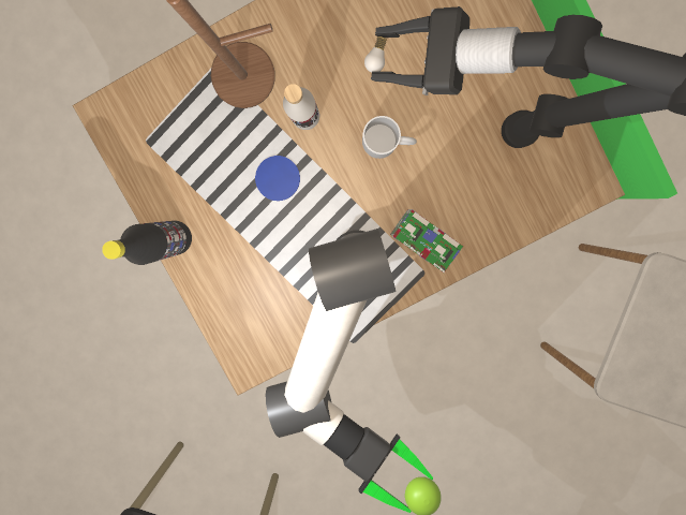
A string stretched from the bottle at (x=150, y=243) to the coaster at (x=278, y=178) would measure 31 centimeters.
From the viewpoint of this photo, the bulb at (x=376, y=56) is 80 centimeters away.
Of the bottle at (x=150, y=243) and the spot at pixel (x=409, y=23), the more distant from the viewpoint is the bottle at (x=150, y=243).
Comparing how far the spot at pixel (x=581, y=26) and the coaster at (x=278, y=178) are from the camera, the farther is the coaster at (x=278, y=178).
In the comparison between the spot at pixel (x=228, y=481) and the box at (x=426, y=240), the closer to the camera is the box at (x=426, y=240).
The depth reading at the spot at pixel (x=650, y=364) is 144 centimeters.
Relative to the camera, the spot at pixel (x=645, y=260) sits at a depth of 143 centimeters.
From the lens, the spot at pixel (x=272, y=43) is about 110 centimeters away.
